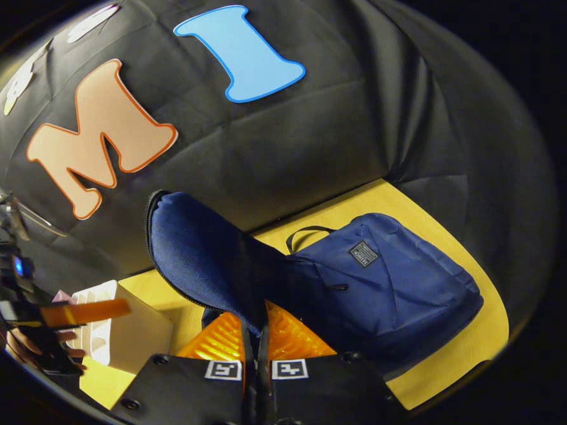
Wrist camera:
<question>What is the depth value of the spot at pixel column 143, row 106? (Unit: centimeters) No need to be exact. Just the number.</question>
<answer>26</answer>
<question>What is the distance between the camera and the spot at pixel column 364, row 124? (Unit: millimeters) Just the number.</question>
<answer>389</answer>
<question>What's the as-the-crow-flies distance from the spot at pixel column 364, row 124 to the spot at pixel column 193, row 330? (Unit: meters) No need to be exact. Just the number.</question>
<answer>0.64</answer>
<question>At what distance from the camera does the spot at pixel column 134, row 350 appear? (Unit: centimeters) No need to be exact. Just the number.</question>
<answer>21</answer>
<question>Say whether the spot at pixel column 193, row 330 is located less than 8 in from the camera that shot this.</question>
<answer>No.</answer>
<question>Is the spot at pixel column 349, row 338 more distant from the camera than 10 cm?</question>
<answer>Yes.</answer>
